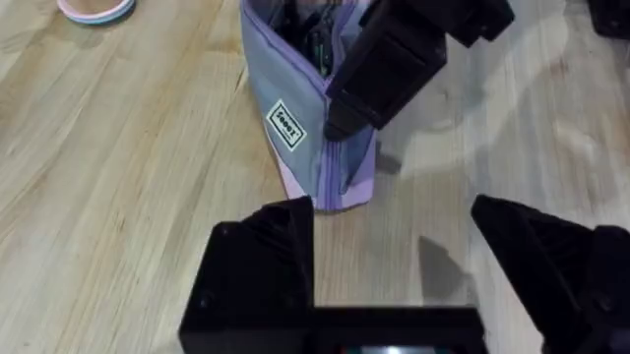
Query: How far back from the lens is the surface at column 518, row 207? Use cm. Leave out the unit.
Result: 15
Query: Seen from the camera, which is farther off, the surface at column 182, row 282 or the surface at column 493, row 148?
Result: surface at column 493, row 148
Query: Let me know the depth of the surface at column 184, row 141. Use cm. Leave out the unit.
Result: 33
Query: Find the depth of the surface at column 544, row 175. Use cm. Leave out the unit.
Result: 33
Query: Please compute the straight-line distance between the surface at column 120, row 60 and the surface at column 493, row 148. Use cm. Leave out the unit.
Result: 39
Query: Depth-wise, how much farther is the surface at column 120, row 60 than the surface at column 318, row 81? Use cm. Leave out the unit.
Result: 13
